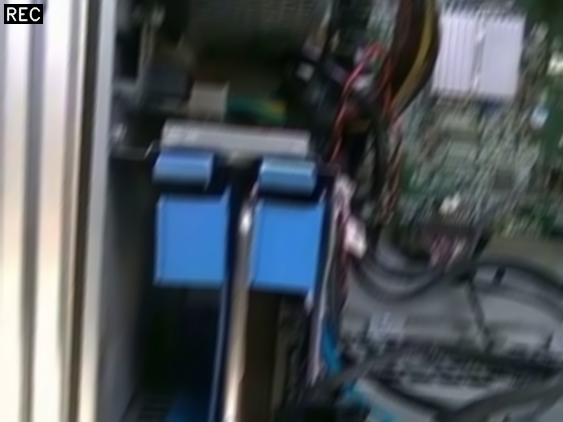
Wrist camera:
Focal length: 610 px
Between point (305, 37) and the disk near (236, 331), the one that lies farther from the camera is point (305, 37).
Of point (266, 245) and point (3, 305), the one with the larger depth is point (3, 305).
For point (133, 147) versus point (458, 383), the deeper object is point (458, 383).
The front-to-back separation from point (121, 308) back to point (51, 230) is 119 millimeters.
